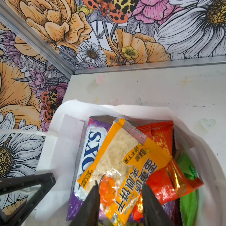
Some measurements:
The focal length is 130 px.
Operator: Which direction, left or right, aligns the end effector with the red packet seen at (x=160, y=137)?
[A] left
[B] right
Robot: B
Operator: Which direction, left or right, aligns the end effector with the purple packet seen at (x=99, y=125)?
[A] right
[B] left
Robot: B
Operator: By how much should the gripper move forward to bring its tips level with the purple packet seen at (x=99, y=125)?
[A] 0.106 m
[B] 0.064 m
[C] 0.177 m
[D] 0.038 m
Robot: A
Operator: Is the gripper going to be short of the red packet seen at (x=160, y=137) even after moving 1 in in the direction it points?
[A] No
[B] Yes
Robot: B
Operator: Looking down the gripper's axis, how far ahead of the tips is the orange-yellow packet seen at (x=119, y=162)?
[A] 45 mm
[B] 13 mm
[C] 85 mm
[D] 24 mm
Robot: A
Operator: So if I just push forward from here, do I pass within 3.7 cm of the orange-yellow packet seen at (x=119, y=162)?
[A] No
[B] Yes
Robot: B
